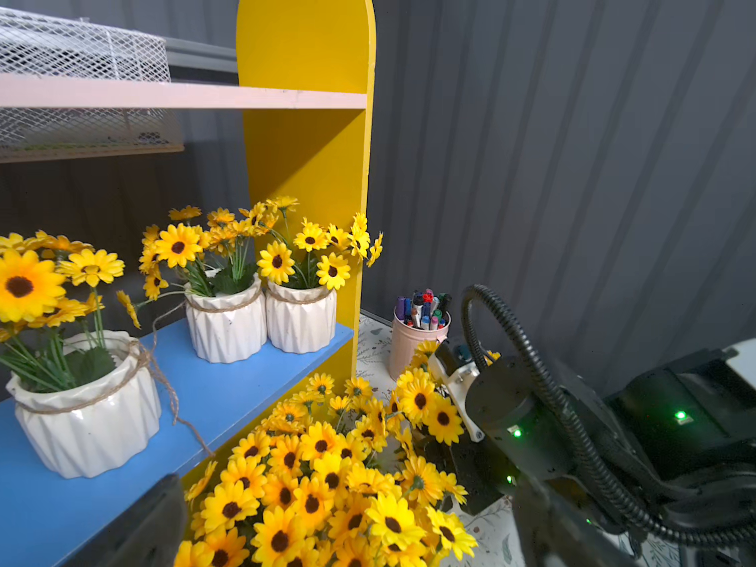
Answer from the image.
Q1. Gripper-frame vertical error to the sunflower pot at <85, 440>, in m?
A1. 0.117 m down.

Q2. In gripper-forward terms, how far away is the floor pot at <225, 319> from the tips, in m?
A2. 0.259 m.

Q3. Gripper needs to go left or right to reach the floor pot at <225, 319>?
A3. Left.

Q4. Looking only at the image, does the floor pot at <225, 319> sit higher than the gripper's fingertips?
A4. Yep.

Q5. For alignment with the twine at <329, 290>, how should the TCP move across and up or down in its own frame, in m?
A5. 0.022 m left, 0.086 m down.

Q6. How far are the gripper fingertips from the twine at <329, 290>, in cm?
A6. 31.6 cm.

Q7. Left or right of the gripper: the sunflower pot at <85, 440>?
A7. Left.

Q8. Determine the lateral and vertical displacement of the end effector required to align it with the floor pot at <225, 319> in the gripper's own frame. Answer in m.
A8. 0.134 m left, 0.098 m down.

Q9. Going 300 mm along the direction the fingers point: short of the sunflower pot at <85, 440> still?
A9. Nope.

